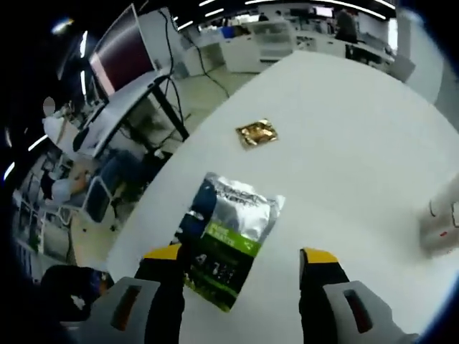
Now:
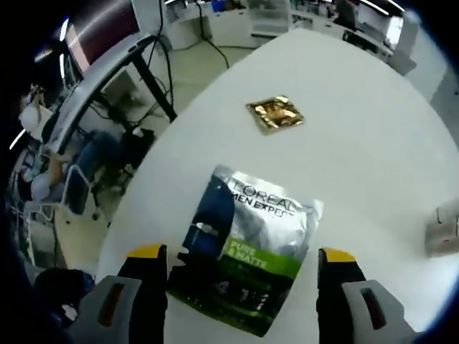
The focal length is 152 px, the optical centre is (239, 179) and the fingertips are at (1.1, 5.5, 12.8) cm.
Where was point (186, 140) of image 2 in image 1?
[190, 156]
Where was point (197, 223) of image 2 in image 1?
[191, 211]
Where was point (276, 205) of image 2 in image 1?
[246, 198]
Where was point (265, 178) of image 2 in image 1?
[241, 180]
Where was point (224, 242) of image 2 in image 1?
[206, 224]
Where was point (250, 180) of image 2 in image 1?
[230, 182]
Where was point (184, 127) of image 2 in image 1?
[189, 147]
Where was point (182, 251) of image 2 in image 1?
[178, 231]
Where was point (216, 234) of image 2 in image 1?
[202, 219]
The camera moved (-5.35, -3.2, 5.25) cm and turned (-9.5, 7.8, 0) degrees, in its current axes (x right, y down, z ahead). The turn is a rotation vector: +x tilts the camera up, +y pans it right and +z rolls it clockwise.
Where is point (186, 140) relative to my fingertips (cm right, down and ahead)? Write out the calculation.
In image 1: (190, 156)
Lens distortion: small
Without the rotation = (190, 156) rotated by (9.5, -7.8, 0) degrees = (163, 127)
Parallax in x = 163 - 186 = -23 px
Pixels from centre = 163 - 239 = -76 px
Depth = (focal length * move right - pixels from centre * move ahead) / parallax = (152 * (-5.35) - (-76) * 5.25) / (-23) = (-813.2 - (-399)) / (-23) = -414.2 / (-23) = 18.0 cm
Right of the camera ≈ -6.7 cm
Down from the camera ≈ -5.0 cm
Offset = (right, down, depth) - fingertips = (-6.7, -5.0, 18.0) - (1.1, 5.5, 12.8) = (-7.8, -10.5, 5.2) cm
Between the fingers? no
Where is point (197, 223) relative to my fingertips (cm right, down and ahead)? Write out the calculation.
In image 1: (191, 211)
Lens distortion: small
Without the rotation = (191, 211) rotated by (9.5, -7.8, 0) degrees = (168, 186)
Parallax in y = 186 - 223 = -37 px
Pixels from centre = 186 - 179 = 7 px
Depth = (focal length * move down - pixels from centre * move ahead) / parallax = (152 * (-3.2) - 7 * 5.25) / (-37) = (-486.4 - 36.75) / (-37) = -523.15 / (-37) = 14.1 cm
Right of the camera ≈ -4.1 cm
Down from the camera ≈ 4.4 cm
Offset = (right, down, depth) - fingertips = (-4.1, 4.4, 14.1) - (1.1, 5.5, 12.8) = (-5.2, -1.1, 1.3) cm
Between the fingers? no
